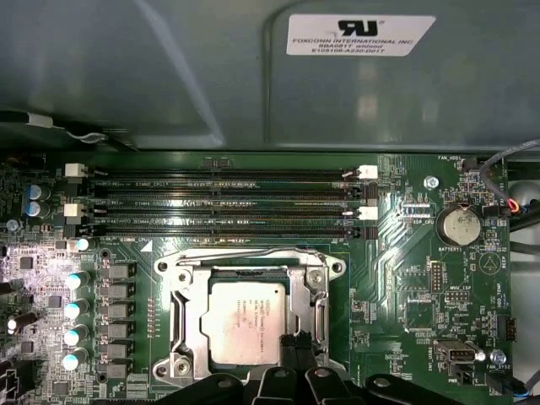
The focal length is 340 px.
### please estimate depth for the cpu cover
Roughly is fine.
Roughly 176 millimeters

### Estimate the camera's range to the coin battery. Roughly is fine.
Roughly 176 millimeters

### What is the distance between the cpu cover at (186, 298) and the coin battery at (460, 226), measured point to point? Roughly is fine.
Roughly 150 millimeters

